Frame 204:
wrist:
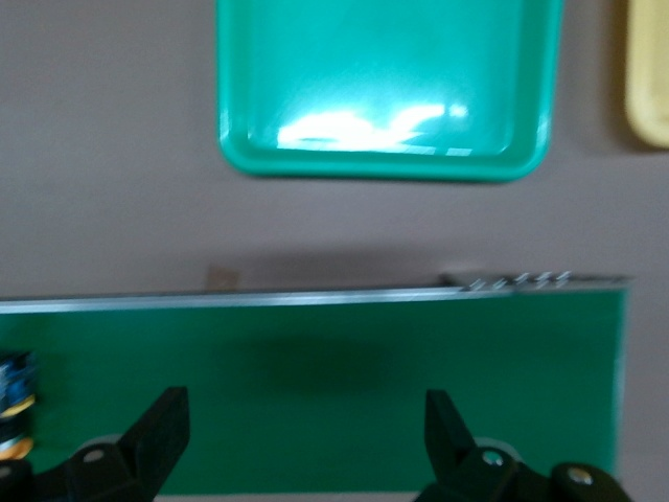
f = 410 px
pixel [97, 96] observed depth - 33 centimetres
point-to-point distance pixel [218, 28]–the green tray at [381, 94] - 13 centimetres
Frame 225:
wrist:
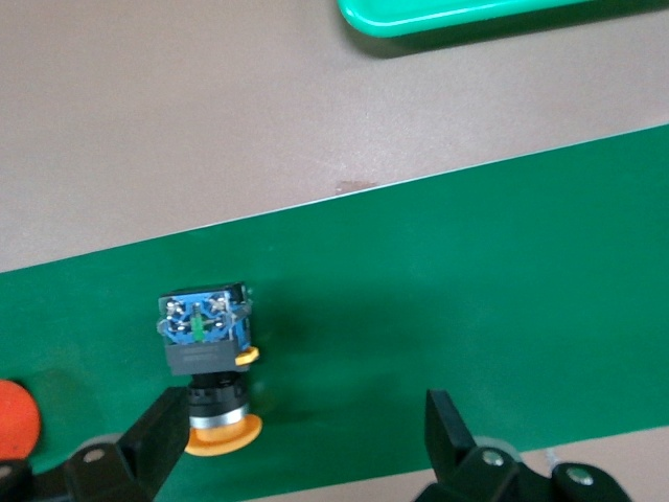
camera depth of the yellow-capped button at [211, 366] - 18 centimetres
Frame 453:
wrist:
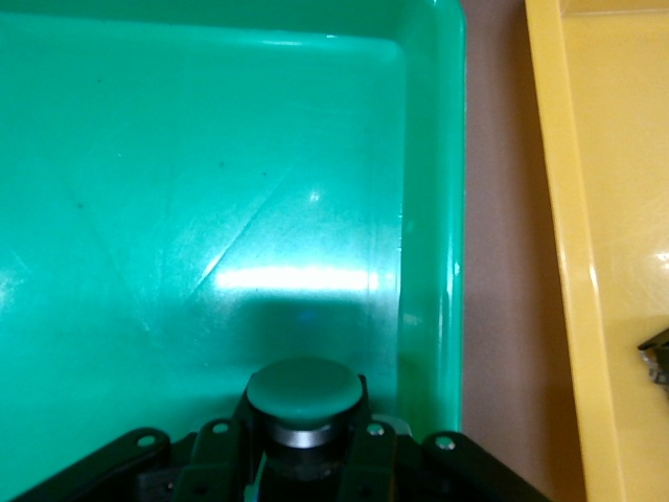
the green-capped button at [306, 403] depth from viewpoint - 12 centimetres
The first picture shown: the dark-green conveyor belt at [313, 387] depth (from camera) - 29 centimetres
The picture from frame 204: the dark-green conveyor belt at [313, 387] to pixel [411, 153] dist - 20 centimetres
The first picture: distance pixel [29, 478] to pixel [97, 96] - 32 centimetres
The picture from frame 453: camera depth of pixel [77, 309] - 18 centimetres
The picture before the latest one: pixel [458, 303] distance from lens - 20 centimetres
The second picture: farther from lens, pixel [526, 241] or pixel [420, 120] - Pixel [420, 120]
